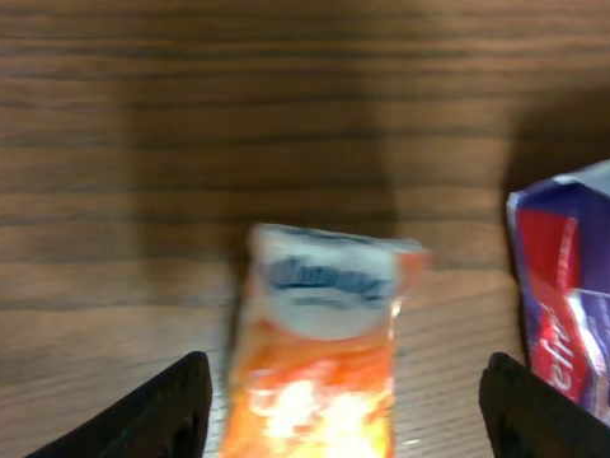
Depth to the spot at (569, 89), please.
5.6 in.
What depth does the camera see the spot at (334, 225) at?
5.4 in.
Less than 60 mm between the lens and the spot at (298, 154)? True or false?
False.
